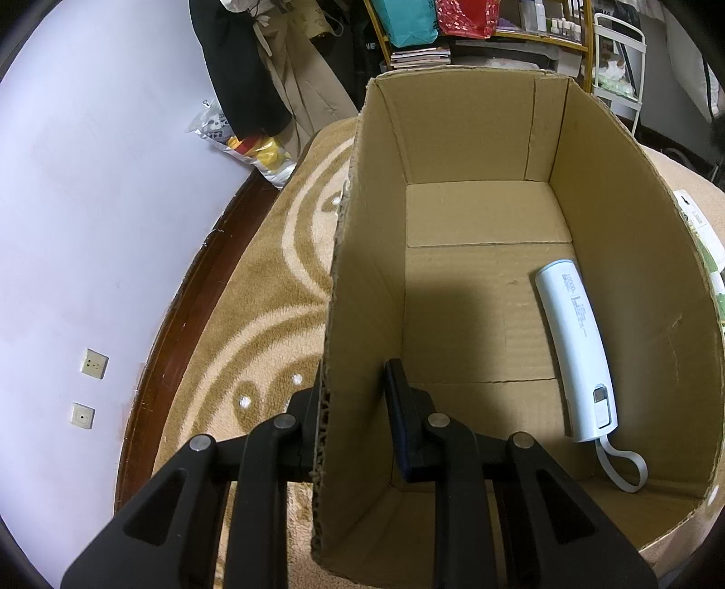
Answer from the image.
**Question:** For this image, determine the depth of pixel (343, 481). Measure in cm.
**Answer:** The camera is 7.2 cm from pixel (343, 481).

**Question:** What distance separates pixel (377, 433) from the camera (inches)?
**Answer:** The camera is 4.2 in from pixel (377, 433).

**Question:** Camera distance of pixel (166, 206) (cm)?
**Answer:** That's 76.7 cm.

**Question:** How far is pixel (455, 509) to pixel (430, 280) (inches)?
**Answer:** ~6.2 in

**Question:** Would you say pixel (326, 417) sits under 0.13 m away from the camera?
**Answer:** Yep

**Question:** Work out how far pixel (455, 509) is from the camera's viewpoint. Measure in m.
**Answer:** About 0.044 m.

